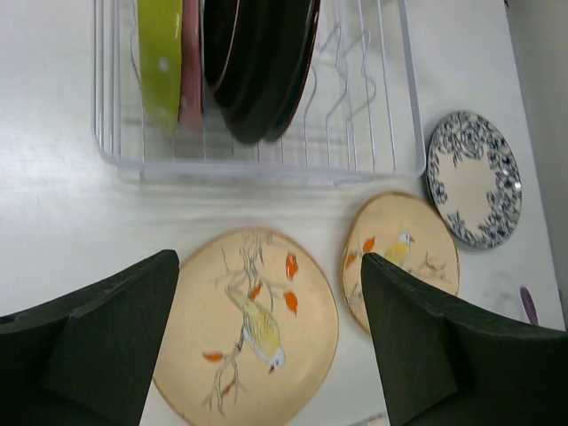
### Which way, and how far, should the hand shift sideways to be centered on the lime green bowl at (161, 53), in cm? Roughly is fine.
left: 7 cm

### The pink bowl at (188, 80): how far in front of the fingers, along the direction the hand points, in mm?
134 mm

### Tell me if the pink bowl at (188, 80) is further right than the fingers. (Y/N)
N

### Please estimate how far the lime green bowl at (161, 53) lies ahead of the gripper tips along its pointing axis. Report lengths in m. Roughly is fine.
0.13 m

